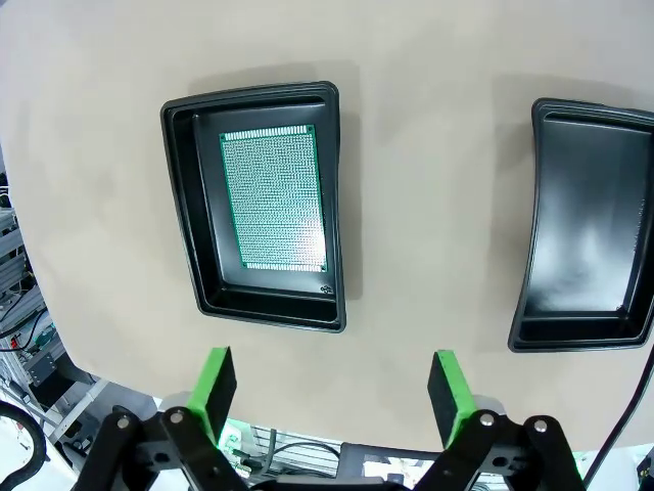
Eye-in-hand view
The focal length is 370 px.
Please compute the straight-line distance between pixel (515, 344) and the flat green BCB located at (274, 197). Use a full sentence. Going straight from pixel (515, 344) to the flat green BCB located at (274, 197) covers 0.226m.
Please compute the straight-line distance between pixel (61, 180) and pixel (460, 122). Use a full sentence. Going straight from pixel (61, 180) to pixel (460, 122) covers 0.414m.
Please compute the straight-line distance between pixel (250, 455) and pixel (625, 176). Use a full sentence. Going straight from pixel (250, 455) to pixel (625, 176) covers 0.762m.
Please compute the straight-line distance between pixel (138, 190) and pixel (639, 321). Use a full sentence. Going straight from pixel (138, 190) to pixel (639, 321) covers 0.476m.
